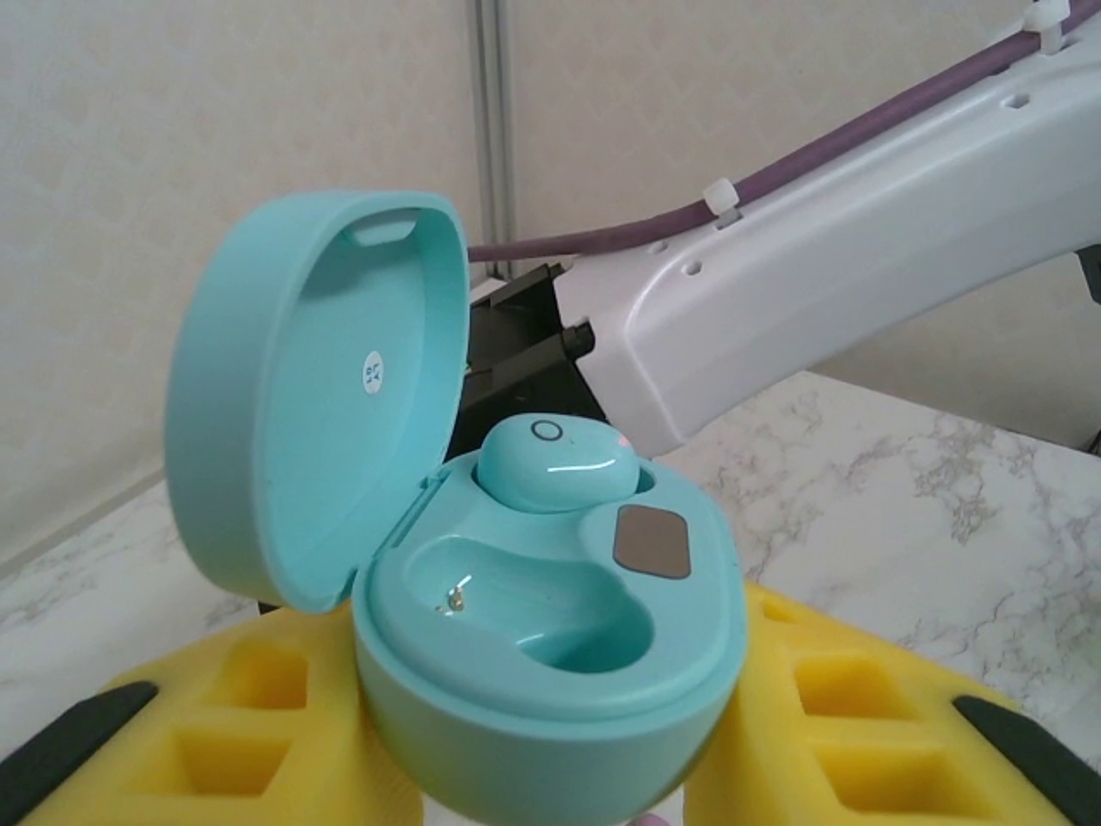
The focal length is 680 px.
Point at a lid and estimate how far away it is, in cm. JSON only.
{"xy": [253, 472], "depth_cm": 6.3}
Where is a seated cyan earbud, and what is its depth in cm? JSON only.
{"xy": [544, 463], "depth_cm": 9.3}
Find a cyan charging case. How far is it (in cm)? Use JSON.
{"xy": [556, 696], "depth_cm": 6.1}
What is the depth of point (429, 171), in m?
0.81
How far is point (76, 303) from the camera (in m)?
0.52
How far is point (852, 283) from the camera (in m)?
0.20
